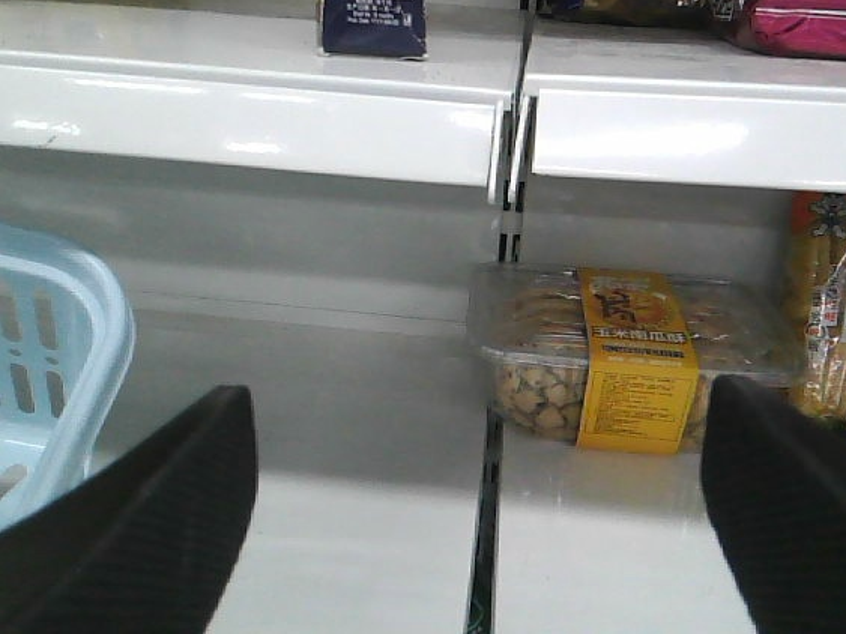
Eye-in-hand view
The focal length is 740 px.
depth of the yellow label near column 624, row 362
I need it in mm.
The camera is separated from the yellow label near column 624, row 362 by 498 millimeters.
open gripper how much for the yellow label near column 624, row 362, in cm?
From the image, the width of the yellow label near column 624, row 362 is estimated at 7 centimeters.
